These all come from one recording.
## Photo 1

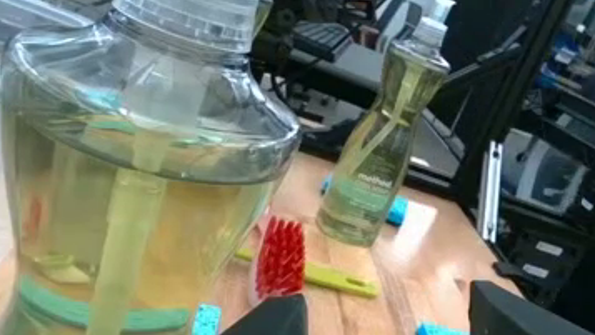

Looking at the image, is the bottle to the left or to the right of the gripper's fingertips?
left

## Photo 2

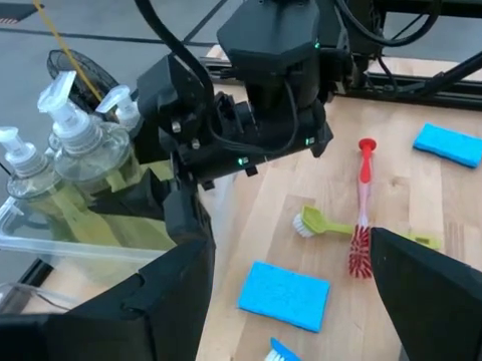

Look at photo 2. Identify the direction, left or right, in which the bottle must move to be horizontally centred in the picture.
right

